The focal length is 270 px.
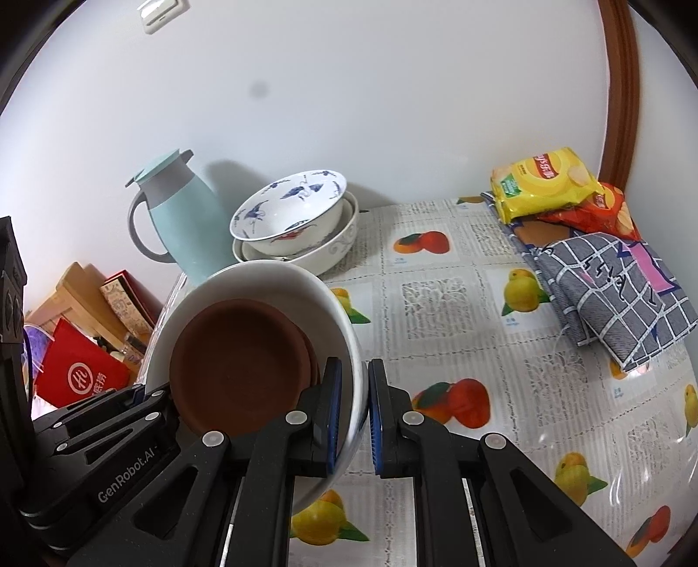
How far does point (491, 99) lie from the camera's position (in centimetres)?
30.9

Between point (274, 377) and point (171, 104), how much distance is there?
1.598 ft

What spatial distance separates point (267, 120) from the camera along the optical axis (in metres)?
0.346

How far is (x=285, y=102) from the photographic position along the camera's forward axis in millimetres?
326

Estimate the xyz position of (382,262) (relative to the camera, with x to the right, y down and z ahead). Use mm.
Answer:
(39, -48, 367)

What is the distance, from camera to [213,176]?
0.410 metres

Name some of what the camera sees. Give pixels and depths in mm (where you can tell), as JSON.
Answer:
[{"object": "brown clay saucer", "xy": [240, 366], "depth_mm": 117}, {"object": "bench", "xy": [458, 305], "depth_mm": 299}, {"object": "yellow crisp packet", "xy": [541, 183], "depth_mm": 296}, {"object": "folded grey checked cloth", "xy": [619, 292]}, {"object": "plain white wall", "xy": [349, 87], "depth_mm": 314}]

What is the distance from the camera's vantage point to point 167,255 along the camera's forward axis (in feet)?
1.209

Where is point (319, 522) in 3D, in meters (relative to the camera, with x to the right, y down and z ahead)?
(-0.032, 0.207, 0.182)

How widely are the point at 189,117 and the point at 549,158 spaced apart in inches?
23.08

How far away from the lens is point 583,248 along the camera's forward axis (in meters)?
0.249

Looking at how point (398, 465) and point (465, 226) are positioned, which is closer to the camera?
point (398, 465)

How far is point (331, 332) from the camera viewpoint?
0.394 feet

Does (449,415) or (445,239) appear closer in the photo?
(449,415)

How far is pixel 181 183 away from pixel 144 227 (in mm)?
284

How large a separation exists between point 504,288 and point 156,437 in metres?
0.350

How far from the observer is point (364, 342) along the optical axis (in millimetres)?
298

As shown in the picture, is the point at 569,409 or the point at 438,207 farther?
the point at 438,207
